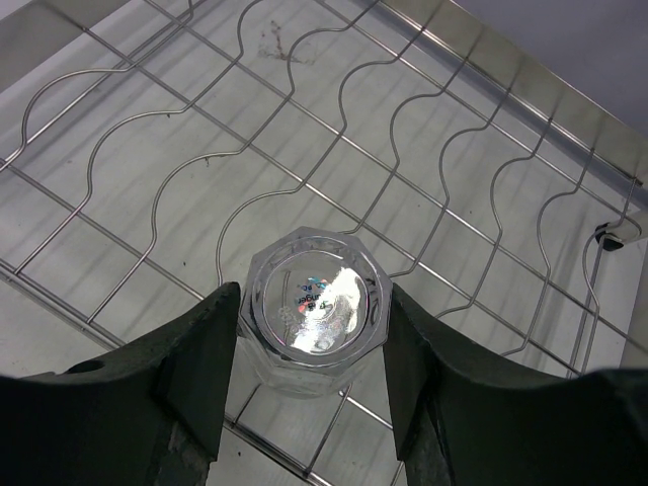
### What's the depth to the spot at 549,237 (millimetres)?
315mm

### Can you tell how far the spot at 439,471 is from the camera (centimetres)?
7.8cm

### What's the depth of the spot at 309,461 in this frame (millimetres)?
217mm

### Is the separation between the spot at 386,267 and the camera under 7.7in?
no

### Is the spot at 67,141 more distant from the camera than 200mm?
yes

